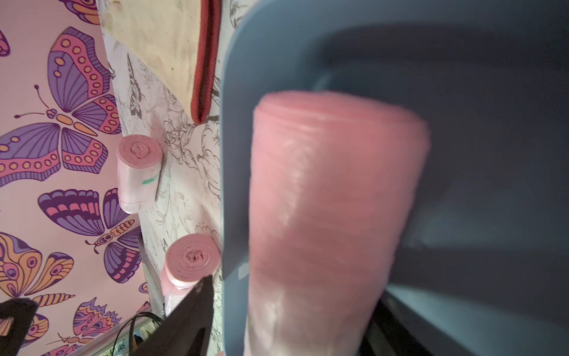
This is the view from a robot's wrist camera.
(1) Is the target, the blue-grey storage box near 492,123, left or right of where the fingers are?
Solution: right
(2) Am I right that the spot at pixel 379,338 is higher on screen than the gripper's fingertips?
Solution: no
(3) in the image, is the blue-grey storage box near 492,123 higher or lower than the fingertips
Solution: higher
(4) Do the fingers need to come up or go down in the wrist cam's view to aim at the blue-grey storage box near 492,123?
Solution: up
